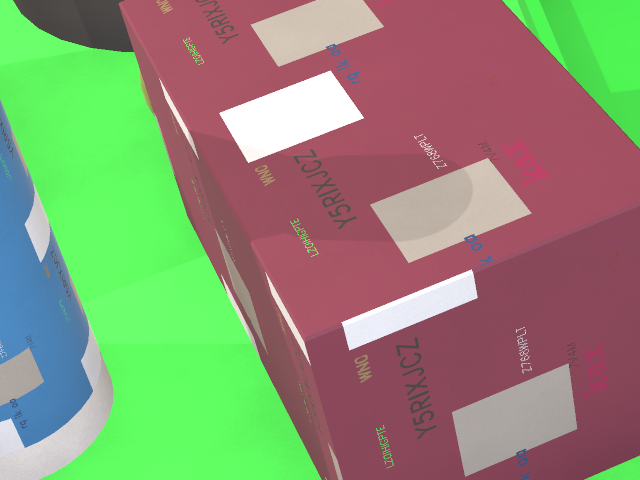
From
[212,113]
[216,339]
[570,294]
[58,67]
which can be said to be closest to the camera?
[570,294]

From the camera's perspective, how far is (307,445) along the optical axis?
1.614ft

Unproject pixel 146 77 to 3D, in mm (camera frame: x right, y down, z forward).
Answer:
(-57, -53, 540)

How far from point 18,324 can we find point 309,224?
101 millimetres

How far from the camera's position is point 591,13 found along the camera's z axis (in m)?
0.637

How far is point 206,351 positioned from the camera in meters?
0.542

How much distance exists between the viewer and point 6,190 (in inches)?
18.13

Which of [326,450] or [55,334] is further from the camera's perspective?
[55,334]

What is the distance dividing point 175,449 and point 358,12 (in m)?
0.147

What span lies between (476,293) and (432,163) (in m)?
0.046

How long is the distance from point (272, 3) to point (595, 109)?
12.0 cm

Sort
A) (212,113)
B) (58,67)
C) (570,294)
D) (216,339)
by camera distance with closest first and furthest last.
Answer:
(570,294), (212,113), (216,339), (58,67)

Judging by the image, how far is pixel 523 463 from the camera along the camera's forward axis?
0.458 meters

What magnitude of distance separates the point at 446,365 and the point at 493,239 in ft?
0.117

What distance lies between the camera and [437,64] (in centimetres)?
47.5

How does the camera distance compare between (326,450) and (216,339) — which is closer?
(326,450)

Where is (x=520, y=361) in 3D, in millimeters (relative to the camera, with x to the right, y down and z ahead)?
(53, 32, 433)

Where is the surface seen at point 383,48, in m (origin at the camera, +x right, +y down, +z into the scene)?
(0.019, -0.057, 0.486)

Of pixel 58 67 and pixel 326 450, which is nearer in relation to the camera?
pixel 326 450

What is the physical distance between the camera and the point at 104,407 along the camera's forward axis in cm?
52.5

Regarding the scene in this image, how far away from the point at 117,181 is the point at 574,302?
243 mm

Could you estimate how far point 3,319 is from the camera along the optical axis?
474 mm

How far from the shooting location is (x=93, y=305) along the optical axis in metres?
0.570
